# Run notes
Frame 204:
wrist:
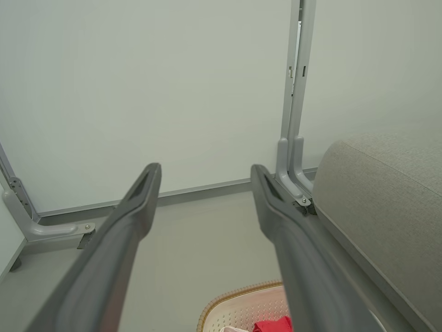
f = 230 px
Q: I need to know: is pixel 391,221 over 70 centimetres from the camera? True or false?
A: False
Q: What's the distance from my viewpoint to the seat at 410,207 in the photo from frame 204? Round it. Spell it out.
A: Forty-five centimetres
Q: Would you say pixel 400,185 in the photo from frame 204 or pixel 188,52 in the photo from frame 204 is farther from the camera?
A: Pixel 188,52 in the photo from frame 204
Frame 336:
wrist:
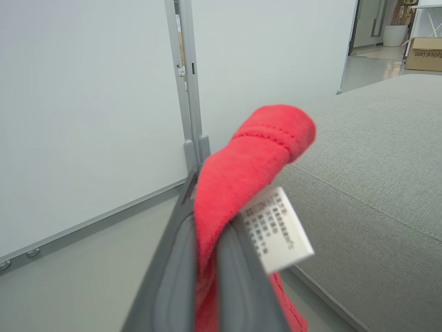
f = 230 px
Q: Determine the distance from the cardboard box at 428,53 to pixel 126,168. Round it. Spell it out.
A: Three hundred fifty-two centimetres
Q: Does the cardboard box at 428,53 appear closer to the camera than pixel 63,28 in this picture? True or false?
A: False
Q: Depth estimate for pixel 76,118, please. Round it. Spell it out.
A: Fifty-seven centimetres
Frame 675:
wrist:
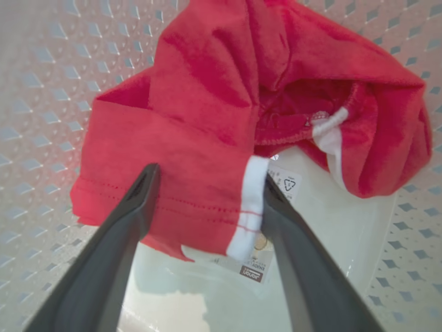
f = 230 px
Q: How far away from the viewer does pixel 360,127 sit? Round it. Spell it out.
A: Fifteen centimetres
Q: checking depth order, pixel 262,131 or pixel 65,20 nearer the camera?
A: Pixel 65,20
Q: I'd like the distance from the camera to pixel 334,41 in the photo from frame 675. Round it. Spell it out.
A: Thirteen centimetres
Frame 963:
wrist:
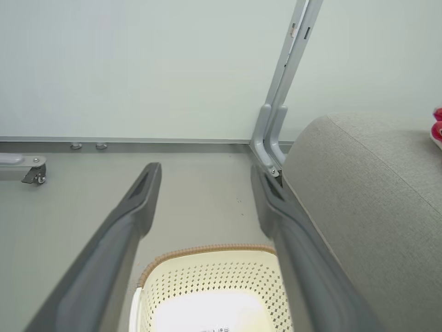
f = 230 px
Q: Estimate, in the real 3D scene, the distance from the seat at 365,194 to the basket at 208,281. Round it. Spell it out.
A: Thirty-six centimetres
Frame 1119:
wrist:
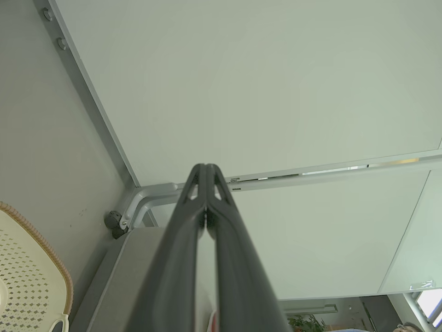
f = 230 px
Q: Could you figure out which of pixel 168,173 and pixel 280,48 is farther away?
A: Pixel 168,173
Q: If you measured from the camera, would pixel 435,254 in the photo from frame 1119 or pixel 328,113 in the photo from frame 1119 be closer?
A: Pixel 328,113 in the photo from frame 1119
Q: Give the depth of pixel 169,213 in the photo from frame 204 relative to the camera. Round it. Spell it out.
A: Eighty-eight centimetres
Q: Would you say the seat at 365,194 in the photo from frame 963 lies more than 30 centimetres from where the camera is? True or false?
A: True
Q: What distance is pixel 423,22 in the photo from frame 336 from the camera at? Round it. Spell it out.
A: Two hundred ninety-seven centimetres
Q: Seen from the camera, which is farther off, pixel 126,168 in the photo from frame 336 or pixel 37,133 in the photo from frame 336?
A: Pixel 126,168 in the photo from frame 336
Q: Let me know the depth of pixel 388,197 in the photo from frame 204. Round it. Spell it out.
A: Forty-nine centimetres
